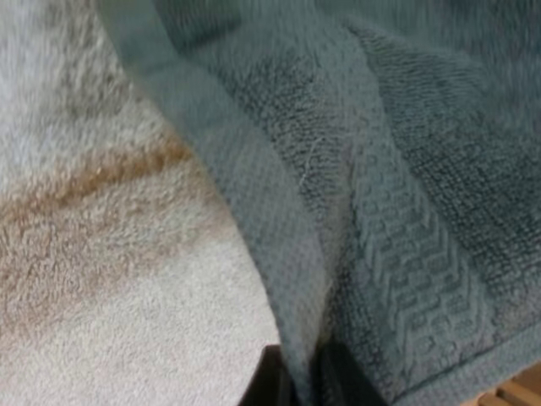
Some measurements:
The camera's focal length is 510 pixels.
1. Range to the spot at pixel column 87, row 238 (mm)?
~219 mm
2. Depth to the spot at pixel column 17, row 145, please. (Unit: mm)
~201 mm
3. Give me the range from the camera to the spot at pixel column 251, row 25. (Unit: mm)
~144 mm
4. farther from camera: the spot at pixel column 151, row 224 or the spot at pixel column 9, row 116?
The spot at pixel column 151, row 224
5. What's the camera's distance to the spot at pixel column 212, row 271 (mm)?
~248 mm
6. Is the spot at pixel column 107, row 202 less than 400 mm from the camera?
Yep
